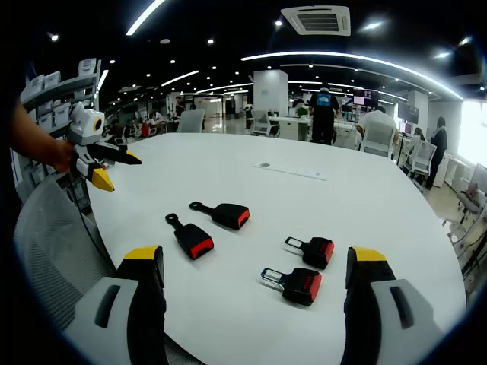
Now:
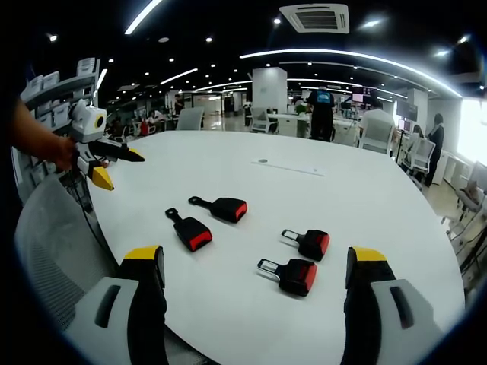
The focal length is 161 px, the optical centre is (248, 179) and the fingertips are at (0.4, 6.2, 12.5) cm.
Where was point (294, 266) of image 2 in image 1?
[299, 276]
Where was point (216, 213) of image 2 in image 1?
[218, 219]
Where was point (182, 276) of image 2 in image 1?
[182, 283]
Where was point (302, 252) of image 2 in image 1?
[306, 260]
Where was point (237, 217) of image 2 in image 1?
[239, 223]
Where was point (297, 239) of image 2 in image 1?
[301, 247]
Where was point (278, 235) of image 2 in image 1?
[281, 242]
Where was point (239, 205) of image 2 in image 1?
[241, 212]
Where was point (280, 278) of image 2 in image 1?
[284, 288]
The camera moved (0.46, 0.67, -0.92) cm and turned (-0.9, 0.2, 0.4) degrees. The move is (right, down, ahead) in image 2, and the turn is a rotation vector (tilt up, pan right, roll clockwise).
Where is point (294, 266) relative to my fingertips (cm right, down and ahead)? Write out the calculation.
In image 1: (299, 276)
Lens distortion: too large to triangulate
Estimated depth ≈ 20.1 cm
Right of the camera ≈ 6.7 cm
Down from the camera ≈ 12.5 cm
Offset = (right, down, depth) − fingertips = (6.7, 12.5, 20.1) − (0.4, 6.2, 12.5) = (6.3, 6.3, 7.6) cm
Would the fingertips close on that exact spot? no
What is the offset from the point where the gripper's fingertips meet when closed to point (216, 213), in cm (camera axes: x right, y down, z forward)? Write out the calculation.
In image 1: (218, 219)
Lens distortion: small
With the camera's turn undone = (218, 219) rotated by (0.9, -0.2, -0.4) degrees = (218, 217)
Disparity in y = 217 − 213 = 4 px, too small to triangulate
Estimated depth ≈ 34.8 cm
Right of the camera ≈ -7.0 cm
Down from the camera ≈ 7.5 cm
Offset = (right, down, depth) − fingertips = (-7.0, 7.5, 34.8) − (0.4, 6.2, 12.5) = (-7.4, 1.3, 22.3) cm
Would the fingertips close on that exact spot? no
